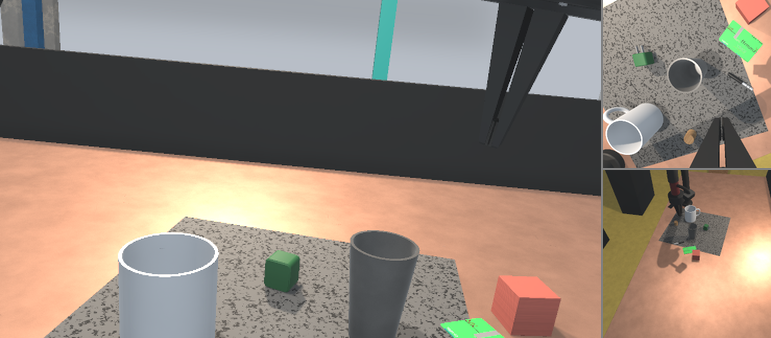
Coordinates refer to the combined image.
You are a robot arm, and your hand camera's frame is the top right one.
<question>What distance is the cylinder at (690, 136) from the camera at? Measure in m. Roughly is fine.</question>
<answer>0.41 m</answer>
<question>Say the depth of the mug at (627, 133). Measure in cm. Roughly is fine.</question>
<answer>44 cm</answer>
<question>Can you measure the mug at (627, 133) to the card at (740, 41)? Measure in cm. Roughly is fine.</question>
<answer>35 cm</answer>
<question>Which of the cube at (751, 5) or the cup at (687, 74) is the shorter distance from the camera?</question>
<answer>the cube</answer>
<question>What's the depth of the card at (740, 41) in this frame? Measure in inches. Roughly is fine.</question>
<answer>13 in</answer>
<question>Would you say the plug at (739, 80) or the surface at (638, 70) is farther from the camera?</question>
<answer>the surface at (638, 70)</answer>
